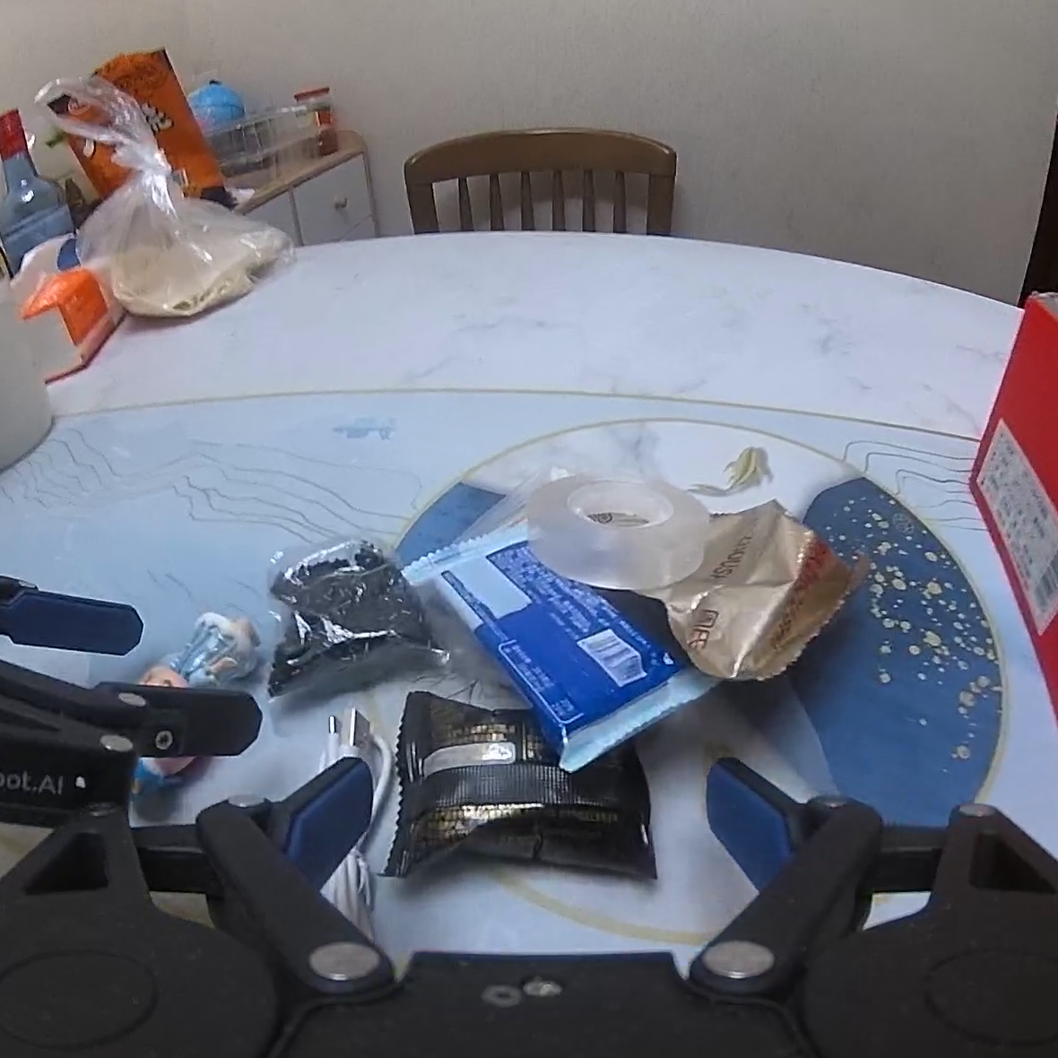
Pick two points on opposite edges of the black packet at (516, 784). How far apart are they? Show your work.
Actual size ≈ 6.4 cm
Endpoints: (399, 784), (646, 786)
Size in pixels = √((646 − 399)² + (786 − 784)²) = 247 px
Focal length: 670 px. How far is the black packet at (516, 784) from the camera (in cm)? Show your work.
Distance from the camera = focal length × actual size ÷ size in pixels = 670 × 6.4 ÷ 247 = 17.4 cm
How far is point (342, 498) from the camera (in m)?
0.285
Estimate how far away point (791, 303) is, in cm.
41.9
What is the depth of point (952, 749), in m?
0.182
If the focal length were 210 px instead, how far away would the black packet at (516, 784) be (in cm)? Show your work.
Distance from the camera = focal length × actual size ÷ size in pixels = 210 × 6.4 ÷ 247 = 5.4 cm
